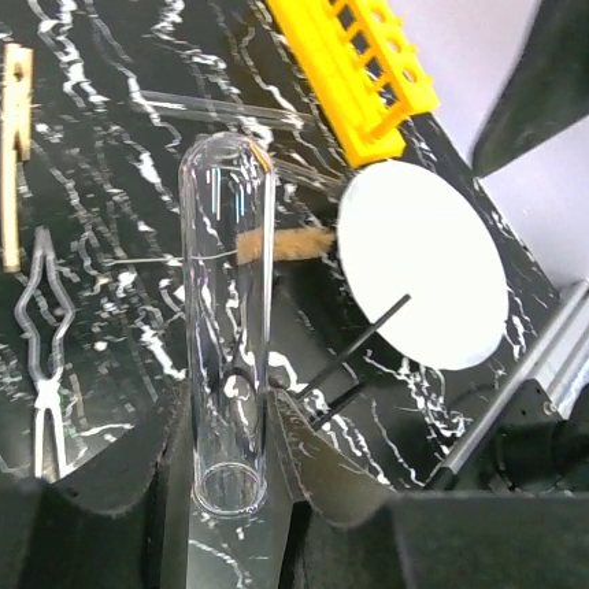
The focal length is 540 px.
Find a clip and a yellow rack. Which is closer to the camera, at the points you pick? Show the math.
Clip: pixel (14, 130), depth ≈ 37.3 cm
Yellow rack: pixel (355, 69), depth ≈ 55.9 cm
Compare the depths: 37.3 < 55.9
Closer to the camera: clip
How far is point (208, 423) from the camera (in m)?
0.134
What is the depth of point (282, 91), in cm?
53.0
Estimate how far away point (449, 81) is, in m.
0.678
